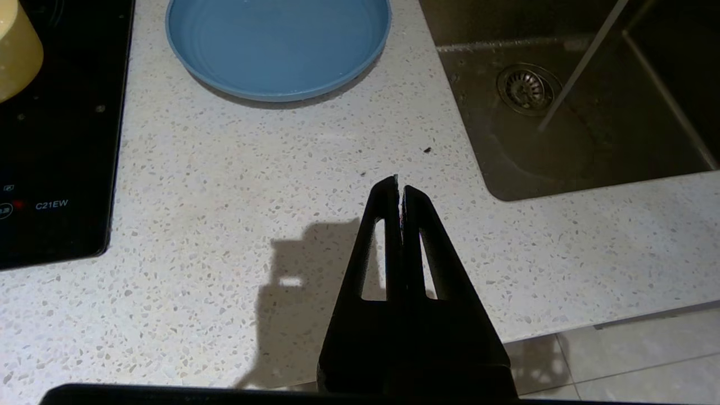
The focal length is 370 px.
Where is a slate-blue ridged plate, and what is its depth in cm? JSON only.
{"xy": [273, 49], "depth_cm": 33.9}
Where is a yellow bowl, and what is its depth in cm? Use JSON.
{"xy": [21, 46], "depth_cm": 29.3}
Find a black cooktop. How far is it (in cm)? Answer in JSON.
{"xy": [61, 118], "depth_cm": 29.6}
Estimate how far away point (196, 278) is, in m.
0.256
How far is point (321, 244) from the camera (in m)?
0.269
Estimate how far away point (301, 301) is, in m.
0.253
